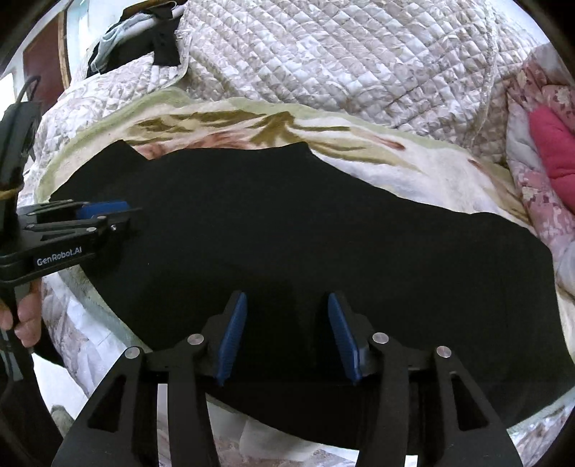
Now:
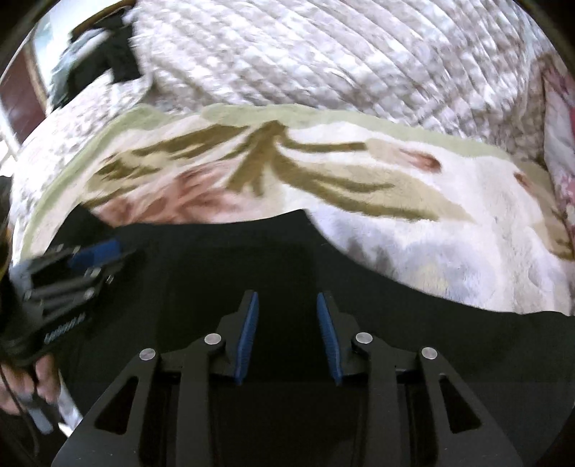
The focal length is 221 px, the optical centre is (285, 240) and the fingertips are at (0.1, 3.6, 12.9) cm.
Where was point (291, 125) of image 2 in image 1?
[297, 117]
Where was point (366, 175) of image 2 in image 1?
[347, 142]
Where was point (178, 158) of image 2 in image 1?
[208, 126]
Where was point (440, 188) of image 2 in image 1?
[400, 156]
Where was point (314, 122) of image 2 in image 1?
[315, 116]
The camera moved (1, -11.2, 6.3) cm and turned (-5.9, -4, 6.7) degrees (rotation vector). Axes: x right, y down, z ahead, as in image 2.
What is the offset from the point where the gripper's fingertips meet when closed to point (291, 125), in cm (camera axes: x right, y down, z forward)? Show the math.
In image 1: (297, 117)
Lens distortion: too large to triangulate
Depth ≈ 27.8 cm
Right of the camera ≈ 0.8 cm
Down from the camera ≈ -16.0 cm
Offset = (right, down, depth) - fingertips = (0.8, -16.0, 27.8) - (0.1, 3.6, 12.9) = (0.7, -19.6, 14.9) cm
Between the fingers? no
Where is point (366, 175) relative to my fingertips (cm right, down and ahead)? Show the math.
In image 1: (347, 142)
Lens distortion: too large to triangulate
Depth ≈ 19.1 cm
Right of the camera ≈ 7.6 cm
Down from the camera ≈ -6.1 cm
Offset = (right, down, depth) - fingertips = (7.6, -6.1, 19.1) - (0.1, 3.6, 12.9) = (7.5, -9.7, 6.2) cm
Between the fingers? no
